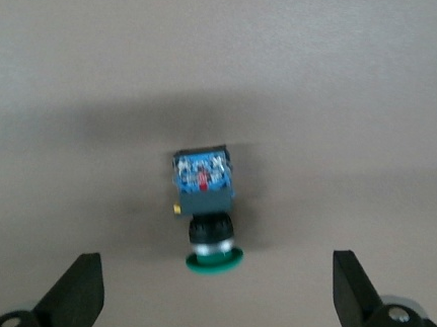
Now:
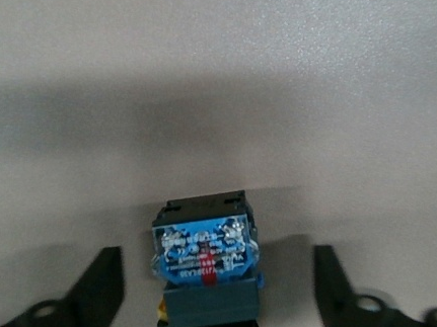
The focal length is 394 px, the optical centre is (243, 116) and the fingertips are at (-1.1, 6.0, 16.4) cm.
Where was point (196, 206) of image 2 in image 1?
[197, 150]
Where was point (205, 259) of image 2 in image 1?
[201, 176]
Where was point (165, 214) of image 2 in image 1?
[180, 153]
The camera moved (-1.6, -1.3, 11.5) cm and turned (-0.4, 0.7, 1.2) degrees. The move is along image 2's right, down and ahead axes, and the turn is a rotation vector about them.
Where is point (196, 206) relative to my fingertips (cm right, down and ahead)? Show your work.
In image 1: (197, 150)
Lens distortion: small
With the camera's turn undone = (197, 150) rotated by (0.4, -0.7, -1.2) degrees = (193, 148)
Shift in y = 148 - 206 = -58 px
Pixels from centre = 148 - 116 = 32 px
Depth = (focal length · move down - pixels from centre · move ahead) / shift = (394 · (-1.3) - 32 · 11.5) / (-58) = (-512.2 - 368) / (-58) = -880.2 / (-58) = 15.2 cm
Right of the camera = (x - centre x) · depth / focal length = (196 - 243) · 15.2 / 394 = -1.8 cm
Down from the camera = (y - centre y) · depth / focal length = (206 - 116) · 15.2 / 394 = 3.5 cm
Offset = (right, down, depth) - fingertips = (-1.8, 3.5, 15.2) - (-1.1, 6.0, 16.4) = (-0.7, -2.5, -1.2) cm
Would the fingertips close on that exact spot? no
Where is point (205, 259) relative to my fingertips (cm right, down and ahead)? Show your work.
In image 1: (201, 176)
Lens distortion: small
With the camera's turn undone = (201, 176) rotated by (0.4, -0.7, -1.2) degrees = (197, 174)
Shift in y = 174 - 259 = -85 px
Pixels from centre = 174 - 116 = 58 px
Depth = (focal length · move down - pixels from centre · move ahead) / shift = (394 · (-1.3) - 58 · 11.5) / (-85) = (-512.2 - 667) / (-85) = -1179.2 / (-85) = 13.9 cm
Right of the camera = (x - centre x) · depth / focal length = (205 - 243) · 13.9 / 394 = -1.3 cm
Down from the camera = (y - centre y) · depth / focal length = (259 - 116) · 13.9 / 394 = 5.0 cm
Offset = (right, down, depth) - fingertips = (-1.3, 5.0, 13.9) - (-1.1, 6.0, 16.4) = (-0.2, -1.0, -2.5) cm
Would the fingertips close on that exact spot? maybe
